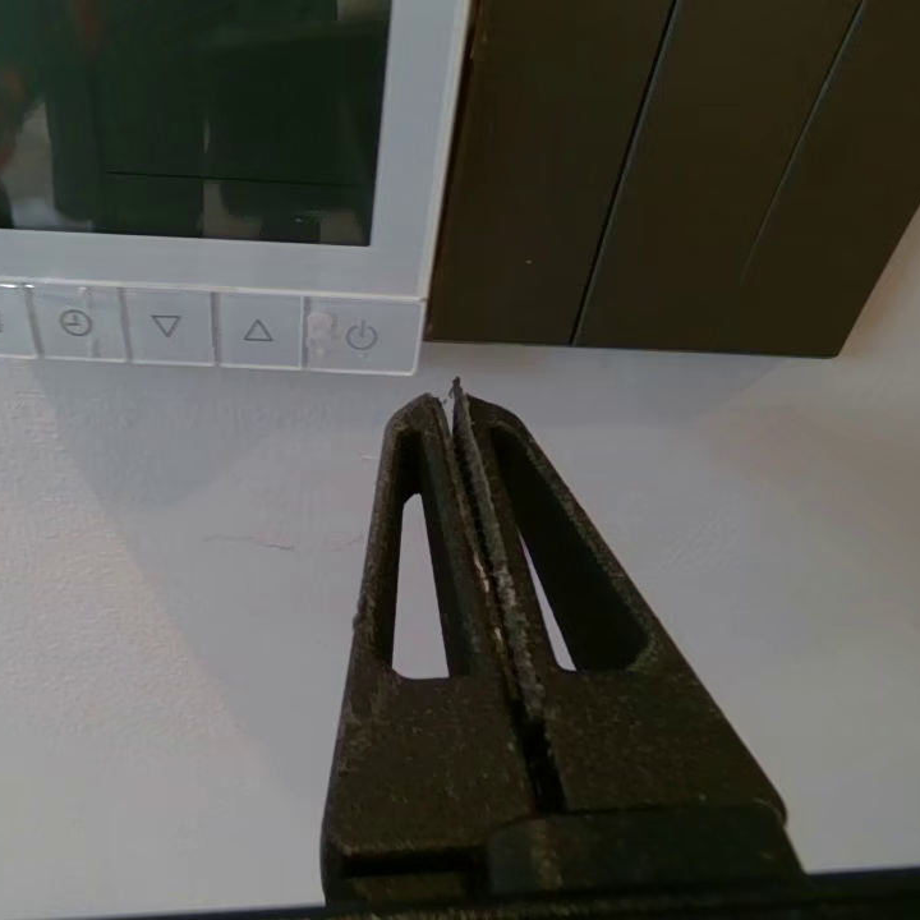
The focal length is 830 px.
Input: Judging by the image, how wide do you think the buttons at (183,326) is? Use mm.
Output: 15 millimetres
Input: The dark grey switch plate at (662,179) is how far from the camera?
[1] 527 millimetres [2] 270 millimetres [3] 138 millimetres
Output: [3]
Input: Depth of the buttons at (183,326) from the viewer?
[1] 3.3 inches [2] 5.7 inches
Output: [2]
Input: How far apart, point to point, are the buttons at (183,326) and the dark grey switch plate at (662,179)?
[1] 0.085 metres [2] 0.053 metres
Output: [1]
